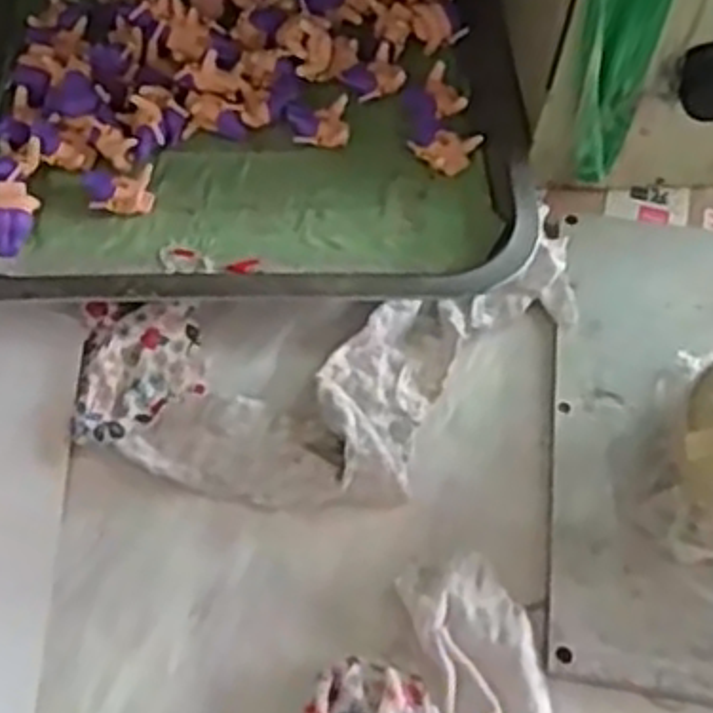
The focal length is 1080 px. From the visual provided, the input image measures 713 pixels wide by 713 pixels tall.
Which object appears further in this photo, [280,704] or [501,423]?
[501,423]

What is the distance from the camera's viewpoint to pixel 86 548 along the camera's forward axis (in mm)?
419

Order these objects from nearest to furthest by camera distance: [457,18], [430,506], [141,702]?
[141,702], [430,506], [457,18]

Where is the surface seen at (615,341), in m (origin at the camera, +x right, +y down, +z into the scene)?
(0.108, -0.008, 0.469)

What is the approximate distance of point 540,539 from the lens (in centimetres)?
43.3

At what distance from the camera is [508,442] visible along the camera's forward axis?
1.488 feet

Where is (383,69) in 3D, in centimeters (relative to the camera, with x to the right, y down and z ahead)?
(1.3, -13.8, 51.1)

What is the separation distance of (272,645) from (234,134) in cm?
22.9

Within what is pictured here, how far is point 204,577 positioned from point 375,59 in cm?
25.4

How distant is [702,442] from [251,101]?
254 millimetres

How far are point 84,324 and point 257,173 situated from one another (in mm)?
108

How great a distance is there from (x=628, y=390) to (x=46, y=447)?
236mm

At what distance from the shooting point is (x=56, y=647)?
0.40 meters

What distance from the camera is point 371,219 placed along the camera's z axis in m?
0.48

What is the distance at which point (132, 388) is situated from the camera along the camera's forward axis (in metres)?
0.45

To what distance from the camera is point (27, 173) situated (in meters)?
0.47

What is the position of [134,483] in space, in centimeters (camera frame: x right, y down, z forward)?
(-8.8, 4.9, 43.0)

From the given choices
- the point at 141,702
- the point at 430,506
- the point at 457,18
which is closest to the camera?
the point at 141,702

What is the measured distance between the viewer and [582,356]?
1.524ft

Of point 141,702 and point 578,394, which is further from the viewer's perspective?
point 578,394

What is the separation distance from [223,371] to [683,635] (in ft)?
0.65

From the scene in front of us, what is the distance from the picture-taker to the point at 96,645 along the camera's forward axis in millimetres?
403

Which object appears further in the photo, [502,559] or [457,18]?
[457,18]
